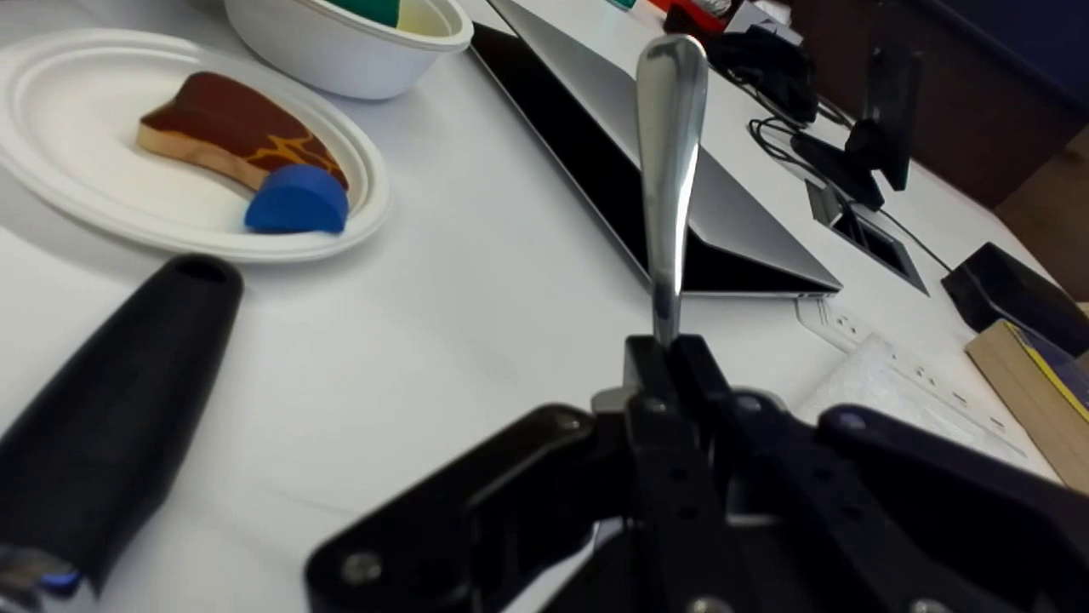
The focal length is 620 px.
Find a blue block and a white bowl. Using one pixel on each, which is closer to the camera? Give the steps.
Blue block: at (298, 201), depth ≈ 23.9 cm
White bowl: at (349, 56), depth ≈ 33.4 cm
Comparison: 23.9 < 33.4
Closer to the camera: blue block
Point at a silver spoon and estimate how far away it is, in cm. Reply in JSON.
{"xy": [669, 146], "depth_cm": 17.0}
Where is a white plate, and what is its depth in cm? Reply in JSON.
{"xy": [76, 128], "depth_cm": 24.0}
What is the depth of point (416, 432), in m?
0.220
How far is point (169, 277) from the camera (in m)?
0.193
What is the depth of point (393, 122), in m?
0.380
